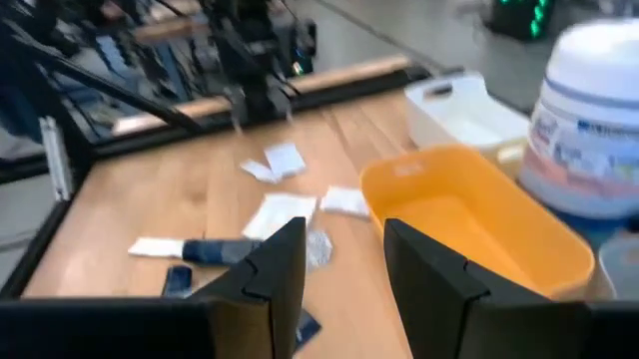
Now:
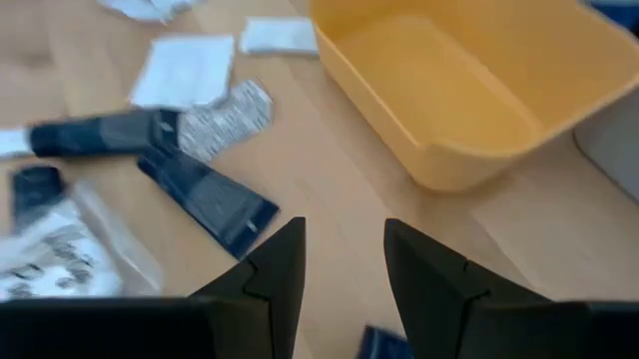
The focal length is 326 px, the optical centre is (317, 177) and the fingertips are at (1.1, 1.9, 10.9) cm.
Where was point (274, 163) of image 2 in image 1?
[325, 293]
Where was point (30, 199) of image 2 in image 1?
[173, 287]
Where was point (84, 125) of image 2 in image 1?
[213, 244]
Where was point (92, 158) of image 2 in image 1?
[213, 267]
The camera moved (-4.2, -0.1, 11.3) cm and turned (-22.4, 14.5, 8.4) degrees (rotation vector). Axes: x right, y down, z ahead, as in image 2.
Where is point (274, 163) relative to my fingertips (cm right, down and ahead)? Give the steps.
Same point in image 1: (325, 293)
Lens distortion: small
Without the rotation = (325, 293) rotated by (22.4, -14.5, -8.4) degrees = (250, 166)
Disparity in x = 250 − 274 = -24 px
Pixels from centre = 250 − 317 = -67 px
Depth = (focal length × move right − pixels from centre × move ahead) / disparity = (326 × (-4.2) − (-67) × 11.3) / (-24) = (-1369.2 − (-757.1)) / (-24) = -612.1 / (-24) = 25.5 cm
Right of the camera = (x − centre x) × depth / focal length = (274 − 317) × 25.5 / 326 = -3.4 cm
Down from the camera = (y − centre y) × depth / focal length = (163 − 177) × 25.5 / 326 = -1.1 cm
Offset = (right, down, depth) − fingertips = (-3.4, -1.1, 25.5) − (1.1, 1.9, 10.9) = (-4.5, -3.0, 14.6) cm
Between the fingers? no
